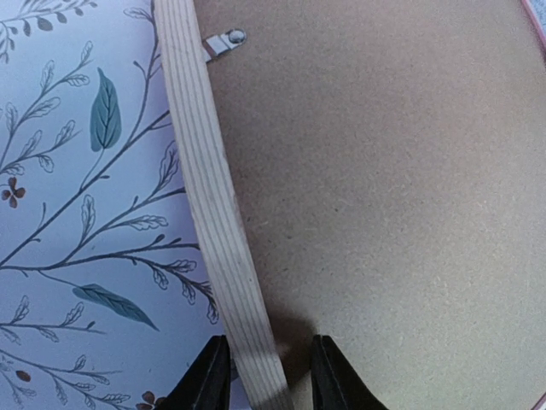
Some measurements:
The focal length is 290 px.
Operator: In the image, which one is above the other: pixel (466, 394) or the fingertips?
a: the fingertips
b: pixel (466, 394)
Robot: a
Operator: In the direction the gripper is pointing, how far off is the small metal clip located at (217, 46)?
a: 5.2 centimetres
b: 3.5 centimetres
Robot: a
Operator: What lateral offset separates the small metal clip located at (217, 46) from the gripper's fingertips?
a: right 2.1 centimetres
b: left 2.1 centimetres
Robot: b
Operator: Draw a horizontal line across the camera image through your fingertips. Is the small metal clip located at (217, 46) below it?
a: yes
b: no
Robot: b
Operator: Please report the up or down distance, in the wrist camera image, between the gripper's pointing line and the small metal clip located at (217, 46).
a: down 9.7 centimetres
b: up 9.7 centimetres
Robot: b
